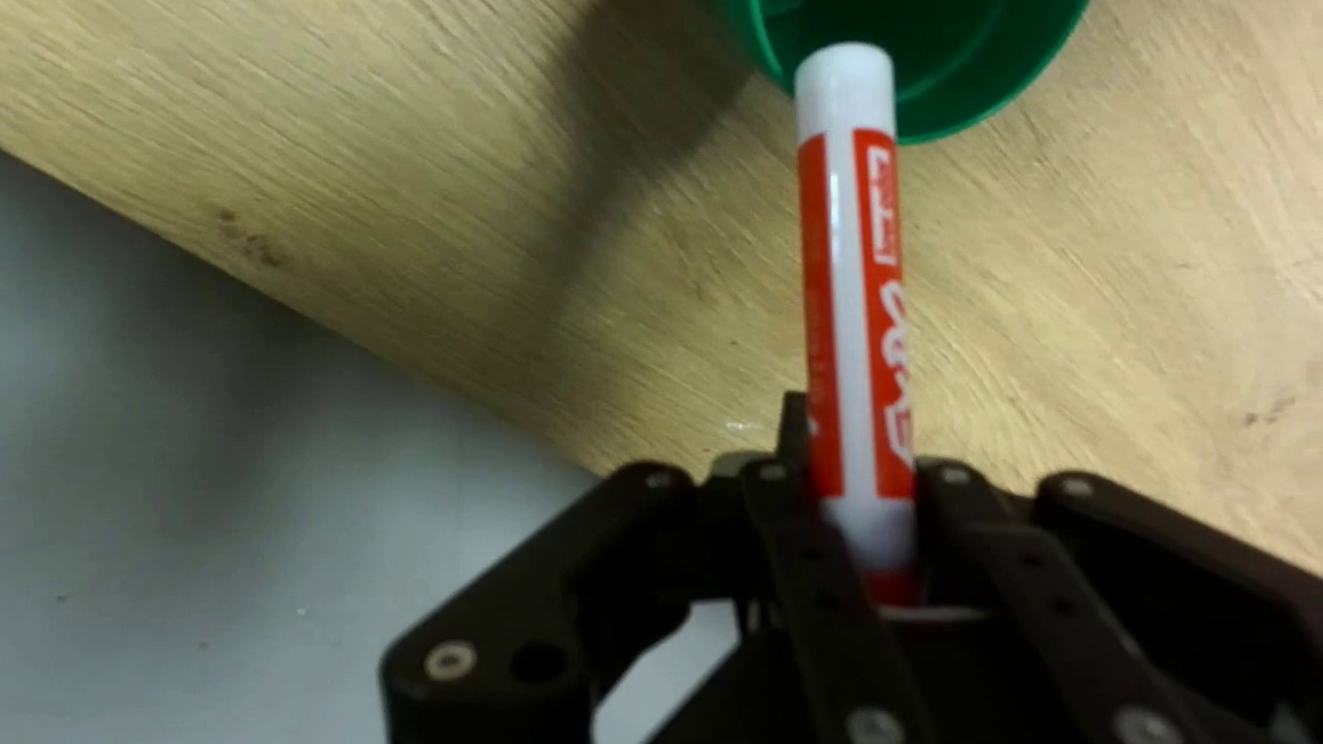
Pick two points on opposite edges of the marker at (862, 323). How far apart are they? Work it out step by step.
Actual span ≈ 1.7 cm
Endpoints: (806, 326), (906, 322)
Apparent span = √((906 - 806)² + (326 - 322)²) = 100 px
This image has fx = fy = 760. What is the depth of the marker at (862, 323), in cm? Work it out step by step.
Distance = focal length × actual span / apparent span = 760 × 1.7 / 100 = 12.9 cm
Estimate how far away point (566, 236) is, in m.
0.264
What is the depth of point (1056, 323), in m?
0.329
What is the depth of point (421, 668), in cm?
8.5
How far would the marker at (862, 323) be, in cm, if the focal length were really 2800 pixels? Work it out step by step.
Distance = focal length × actual span / apparent span = 2800 × 1.7 / 100 = 47.6 cm
